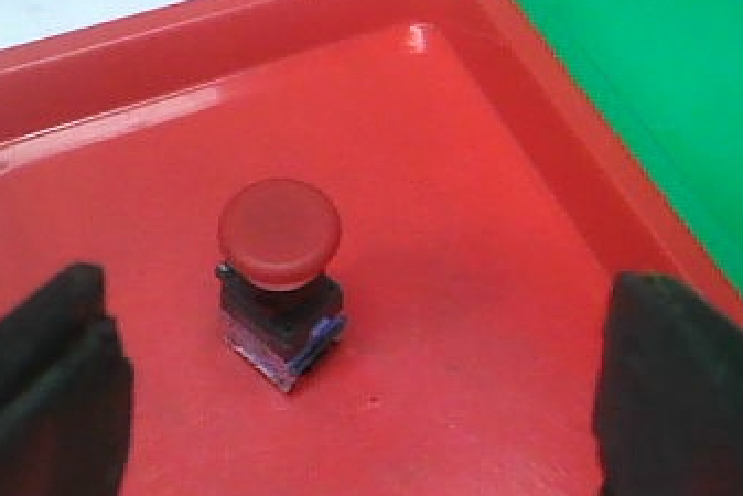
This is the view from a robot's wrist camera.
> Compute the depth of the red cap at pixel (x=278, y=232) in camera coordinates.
333 millimeters
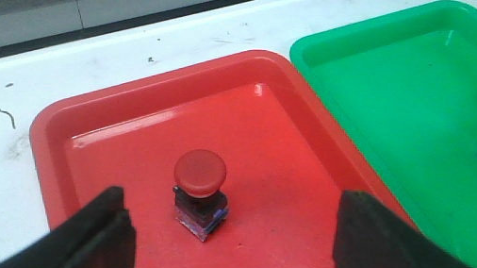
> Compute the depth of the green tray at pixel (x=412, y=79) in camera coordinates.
521 millimeters
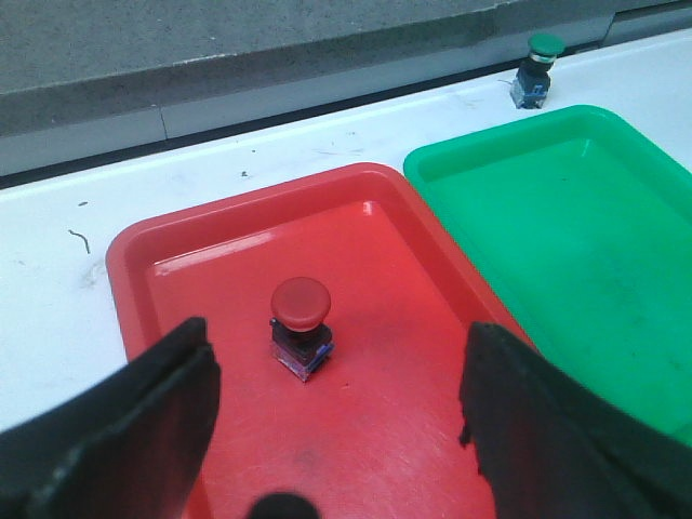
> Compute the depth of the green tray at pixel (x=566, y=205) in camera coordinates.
516 millimeters
